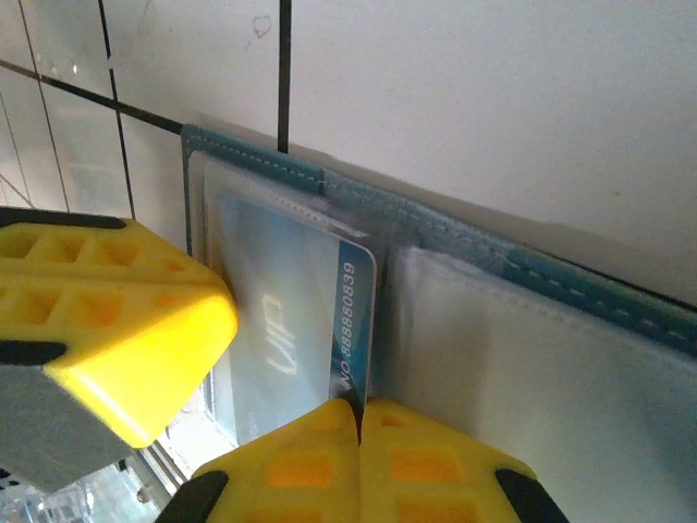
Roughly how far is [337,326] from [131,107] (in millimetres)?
121

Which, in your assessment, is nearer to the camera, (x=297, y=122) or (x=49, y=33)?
(x=297, y=122)

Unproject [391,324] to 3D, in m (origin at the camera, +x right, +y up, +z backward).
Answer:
(0.009, -0.012, -0.086)

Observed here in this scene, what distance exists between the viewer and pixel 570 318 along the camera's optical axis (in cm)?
6.2

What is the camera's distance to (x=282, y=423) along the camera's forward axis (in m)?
0.117

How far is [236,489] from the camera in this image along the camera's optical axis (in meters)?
0.059

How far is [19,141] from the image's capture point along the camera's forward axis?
29.0cm

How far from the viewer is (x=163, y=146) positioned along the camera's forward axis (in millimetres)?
144

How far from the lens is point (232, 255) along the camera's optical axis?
113 millimetres

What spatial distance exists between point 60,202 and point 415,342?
0.872 feet

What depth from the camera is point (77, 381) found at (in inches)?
3.30

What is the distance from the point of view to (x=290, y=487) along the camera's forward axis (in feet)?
0.197

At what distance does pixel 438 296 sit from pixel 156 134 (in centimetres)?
11.8

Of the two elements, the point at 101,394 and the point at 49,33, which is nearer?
the point at 101,394

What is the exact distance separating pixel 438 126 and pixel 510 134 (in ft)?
0.042

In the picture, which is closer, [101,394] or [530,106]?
[530,106]

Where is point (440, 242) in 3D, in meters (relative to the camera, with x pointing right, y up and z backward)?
(0.016, 0.004, -0.075)
